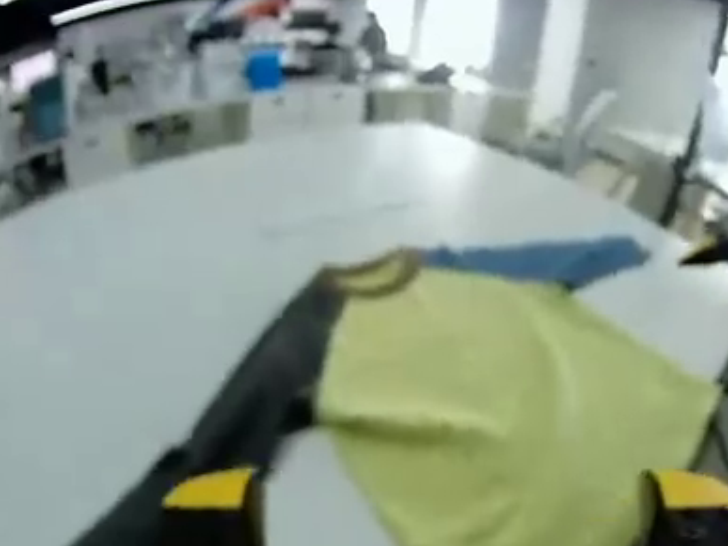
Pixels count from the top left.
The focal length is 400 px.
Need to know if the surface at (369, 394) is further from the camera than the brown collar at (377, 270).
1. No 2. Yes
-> 1
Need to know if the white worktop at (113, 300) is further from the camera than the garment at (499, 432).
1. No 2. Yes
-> 2
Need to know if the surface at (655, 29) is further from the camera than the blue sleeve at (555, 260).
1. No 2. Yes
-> 2
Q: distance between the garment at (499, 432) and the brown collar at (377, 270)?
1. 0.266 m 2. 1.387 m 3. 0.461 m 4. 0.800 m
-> 1
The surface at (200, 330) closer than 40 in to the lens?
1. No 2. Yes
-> 2
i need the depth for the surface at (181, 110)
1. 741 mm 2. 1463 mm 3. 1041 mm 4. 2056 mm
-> 4
